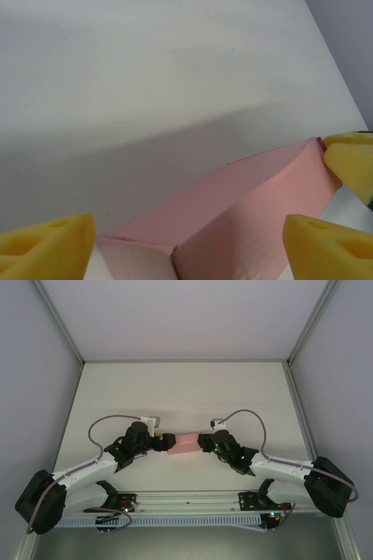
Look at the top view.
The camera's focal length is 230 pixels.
Relative to the end effector, the box at (x=233, y=215) falls on the right.
The along-axis distance from the fingertips to the box at (x=233, y=215) works out to 1.5 centimetres.
